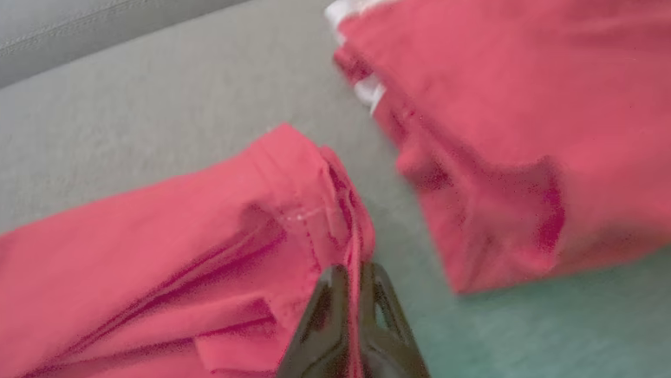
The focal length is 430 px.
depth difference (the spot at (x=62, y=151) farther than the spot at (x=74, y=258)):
2.6 inches.
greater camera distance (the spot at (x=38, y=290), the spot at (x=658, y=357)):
The spot at (x=38, y=290).
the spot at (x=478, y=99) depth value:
5.1 inches.
